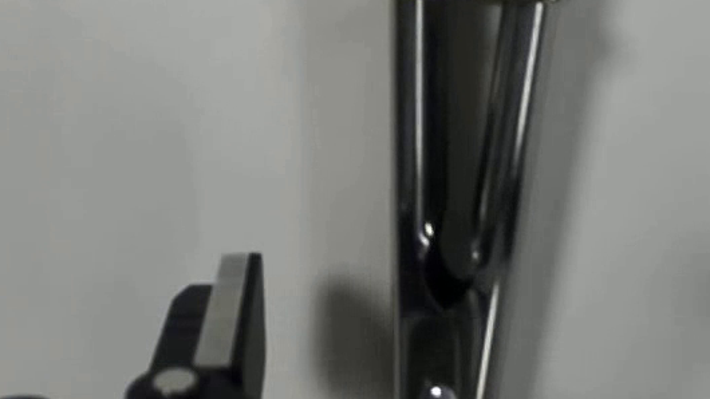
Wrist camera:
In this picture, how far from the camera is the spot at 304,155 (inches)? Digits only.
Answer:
6.7
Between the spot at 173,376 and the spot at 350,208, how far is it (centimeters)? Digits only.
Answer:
6.6
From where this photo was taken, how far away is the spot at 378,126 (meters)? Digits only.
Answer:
0.168
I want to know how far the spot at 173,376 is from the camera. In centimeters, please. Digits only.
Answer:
11.3
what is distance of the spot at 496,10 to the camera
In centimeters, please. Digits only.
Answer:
15.6
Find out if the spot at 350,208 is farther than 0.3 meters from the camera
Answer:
No.
